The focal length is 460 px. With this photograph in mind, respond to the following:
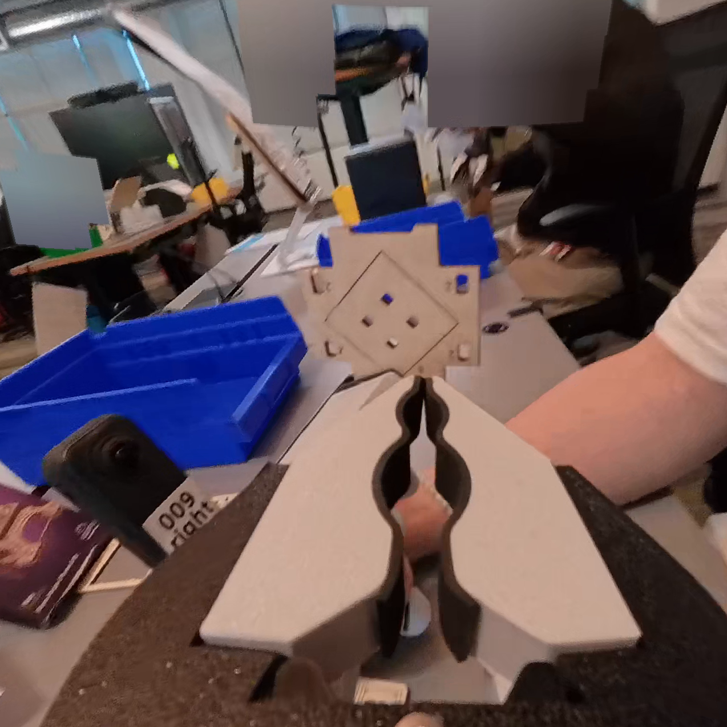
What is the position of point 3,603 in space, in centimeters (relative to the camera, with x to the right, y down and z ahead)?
(-24.6, 17.0, 33.3)

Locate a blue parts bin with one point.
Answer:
(142, 385)

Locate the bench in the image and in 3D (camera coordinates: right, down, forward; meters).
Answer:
(521, 373), at (0.174, 0.014, 0.483)

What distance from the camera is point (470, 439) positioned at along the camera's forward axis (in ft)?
0.332

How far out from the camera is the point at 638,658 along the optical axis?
0.173 ft

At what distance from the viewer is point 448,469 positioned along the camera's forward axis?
98 mm

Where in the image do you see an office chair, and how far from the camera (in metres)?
(622,189), 0.927 metres

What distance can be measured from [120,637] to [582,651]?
64mm

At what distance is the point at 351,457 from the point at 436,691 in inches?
7.83

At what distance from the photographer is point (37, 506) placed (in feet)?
1.313

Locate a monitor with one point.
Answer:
(112, 130)

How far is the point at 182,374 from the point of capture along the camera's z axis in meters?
0.666

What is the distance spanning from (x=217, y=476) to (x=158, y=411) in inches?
3.17

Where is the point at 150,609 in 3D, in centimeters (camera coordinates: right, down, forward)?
(-3.1, 3.7, 6.8)

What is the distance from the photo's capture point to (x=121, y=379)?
0.687 meters

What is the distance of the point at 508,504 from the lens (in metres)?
0.081

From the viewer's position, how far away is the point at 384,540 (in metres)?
0.076
